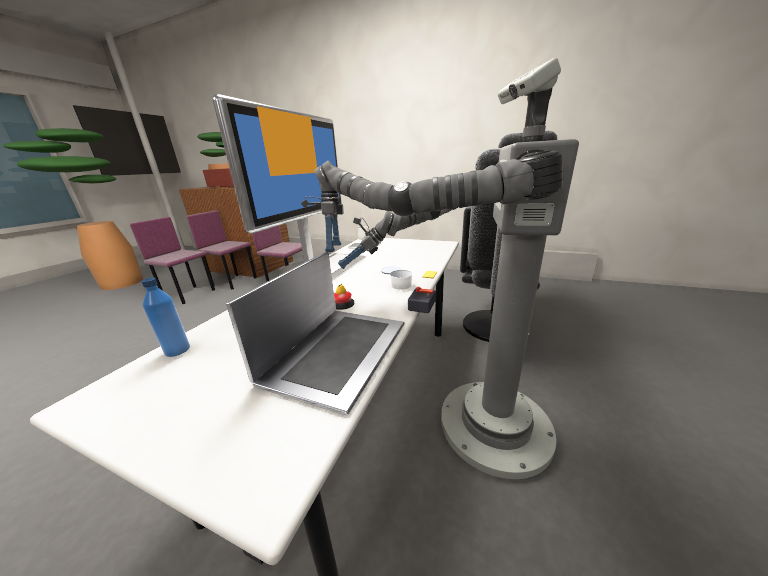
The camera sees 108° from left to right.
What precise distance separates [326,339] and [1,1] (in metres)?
5.958

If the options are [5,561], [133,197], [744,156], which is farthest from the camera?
[133,197]

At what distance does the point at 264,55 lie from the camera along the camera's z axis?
3.483 metres

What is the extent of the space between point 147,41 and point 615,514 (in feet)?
22.326

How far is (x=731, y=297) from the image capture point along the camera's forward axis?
2.570 metres

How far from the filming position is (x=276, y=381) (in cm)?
76.6

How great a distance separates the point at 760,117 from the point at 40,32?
8.035 meters

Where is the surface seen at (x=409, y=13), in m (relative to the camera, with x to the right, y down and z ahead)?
(0.253, -2.728, 2.790)

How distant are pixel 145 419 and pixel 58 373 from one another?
222.4cm

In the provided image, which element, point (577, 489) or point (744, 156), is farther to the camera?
point (744, 156)

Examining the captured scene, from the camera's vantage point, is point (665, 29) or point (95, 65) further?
point (95, 65)

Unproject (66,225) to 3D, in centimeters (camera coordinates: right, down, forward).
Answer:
(-475.1, -93.5, 420.1)

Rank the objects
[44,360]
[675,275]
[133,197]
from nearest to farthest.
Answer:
[44,360] → [675,275] → [133,197]

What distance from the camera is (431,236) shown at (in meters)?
3.590

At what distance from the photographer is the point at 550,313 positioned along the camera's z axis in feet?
8.076

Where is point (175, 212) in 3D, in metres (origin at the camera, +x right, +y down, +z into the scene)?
(-3.879, -1.405, 5.223)

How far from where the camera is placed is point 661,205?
2649 mm

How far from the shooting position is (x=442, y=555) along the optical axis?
984mm

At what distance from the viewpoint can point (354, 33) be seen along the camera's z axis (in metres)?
3.033

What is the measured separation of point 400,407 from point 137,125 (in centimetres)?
499.4

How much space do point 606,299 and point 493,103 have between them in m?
2.209

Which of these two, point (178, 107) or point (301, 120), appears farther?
point (178, 107)

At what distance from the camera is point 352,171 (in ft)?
11.955
